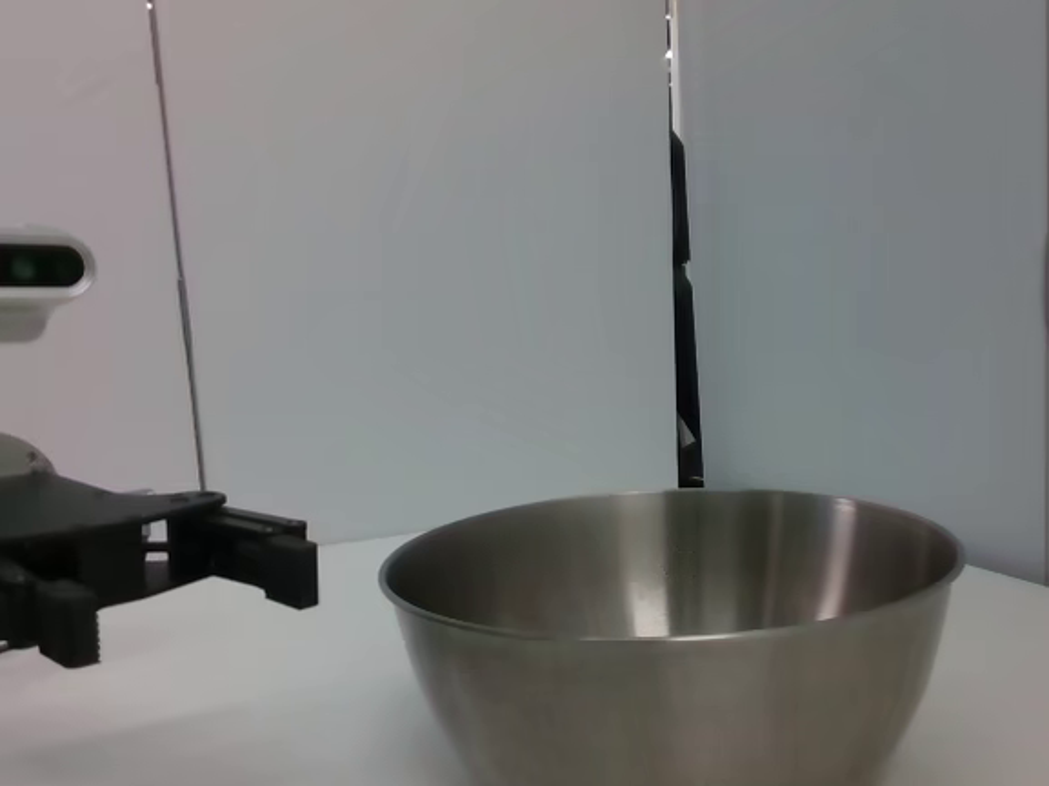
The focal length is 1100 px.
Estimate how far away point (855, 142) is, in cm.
78.1
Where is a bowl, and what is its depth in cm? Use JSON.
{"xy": [668, 665], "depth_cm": 33.3}
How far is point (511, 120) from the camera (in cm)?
87.7
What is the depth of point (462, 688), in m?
0.364
